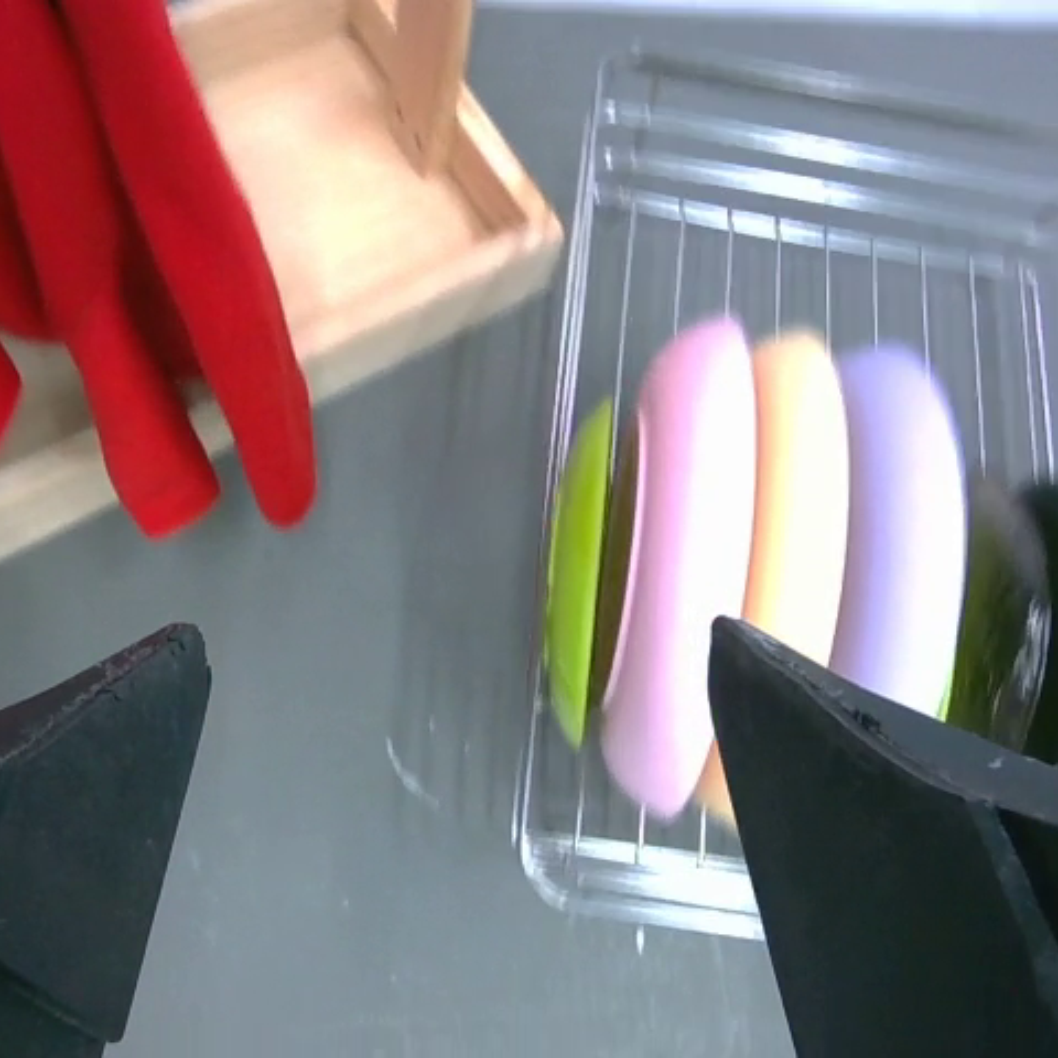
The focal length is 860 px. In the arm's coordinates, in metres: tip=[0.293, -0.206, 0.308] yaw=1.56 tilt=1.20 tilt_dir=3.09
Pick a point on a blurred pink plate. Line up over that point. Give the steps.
Blurred pink plate: pixel (691, 552)
Spot straight below the gripper: (387, 761)
Gap right in the picture ≈ 0.084 m
Gap up in the picture ≈ 0.050 m
Picture right, in the arm's axes = (cos(yaw), sin(yaw)) = (cos(1.56), sin(1.56)) = (0.011, 1.000)
Picture up, in the arm's axes = (-sin(yaw), cos(yaw)) = (-1.000, 0.011)
Move = gap right × picture right + gap up × picture up = 0.084 × (0.011, 1.000) + 0.050 × (-1.000, 0.011) = (-0.049, 0.085) m
New position = tip + move = (0.293, -0.206) + (-0.049, 0.085) = (0.244, -0.121) m
Distance to move = √((-0.049)² + 0.085²) = 0.098 m
Lined up before the move (within 0.02 m)? 0.098 ≥ 0.02, so no
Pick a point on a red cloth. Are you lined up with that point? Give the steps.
Red cloth: pixel (62, 243)
Spot straight below the gripper: (387, 761)
Gap right in the picture ≈ -0.093 m
Gap up in the picture ≈ 0.106 m
Picture right, in the arm's axes = (cos(yaw), sin(yaw)) = (cos(1.56), sin(1.56)) = (0.011, 1.000)
Picture up, in the arm's axes = (-sin(yaw), cos(yaw)) = (-1.000, 0.011)
Move = gap right × picture right + gap up × picture up = -0.093 × (0.011, 1.000) + 0.106 × (-1.000, 0.011) = (-0.107, -0.092) m
New position = tip + move = (0.293, -0.206) + (-0.107, -0.092) = (0.186, -0.298) m
Distance to move = √((-0.107)² + (-0.092)²) = 0.141 m
Lined up (within 0.02 m)? 0.141 ≥ 0.02, so no
